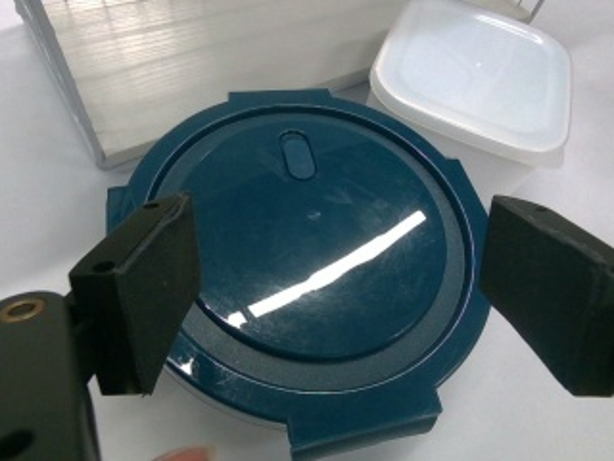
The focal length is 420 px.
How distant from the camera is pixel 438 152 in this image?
0.19 m

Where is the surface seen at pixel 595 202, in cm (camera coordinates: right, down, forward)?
(20.2, -1.9, 28.6)

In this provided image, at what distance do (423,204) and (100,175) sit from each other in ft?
0.60

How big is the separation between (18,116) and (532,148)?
0.980 feet

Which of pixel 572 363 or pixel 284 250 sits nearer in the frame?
pixel 572 363

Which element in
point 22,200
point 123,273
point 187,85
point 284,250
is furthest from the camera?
point 187,85

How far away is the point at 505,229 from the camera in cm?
9.7

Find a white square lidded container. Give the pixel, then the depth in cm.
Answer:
(482,73), 23.9 cm

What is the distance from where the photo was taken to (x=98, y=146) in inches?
9.26

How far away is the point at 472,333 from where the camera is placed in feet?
0.50

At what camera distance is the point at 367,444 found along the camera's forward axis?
13.5 cm

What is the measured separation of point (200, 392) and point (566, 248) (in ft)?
0.36

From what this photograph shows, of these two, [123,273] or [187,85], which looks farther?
[187,85]

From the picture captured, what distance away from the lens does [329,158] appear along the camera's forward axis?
18.2 centimetres

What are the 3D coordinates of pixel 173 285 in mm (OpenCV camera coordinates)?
(-29, 12, 92)

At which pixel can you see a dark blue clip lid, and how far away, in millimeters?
[309,289], 149 millimeters

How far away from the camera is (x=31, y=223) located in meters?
0.22

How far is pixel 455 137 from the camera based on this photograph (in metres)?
0.21

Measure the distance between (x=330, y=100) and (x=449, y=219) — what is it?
8.0 cm
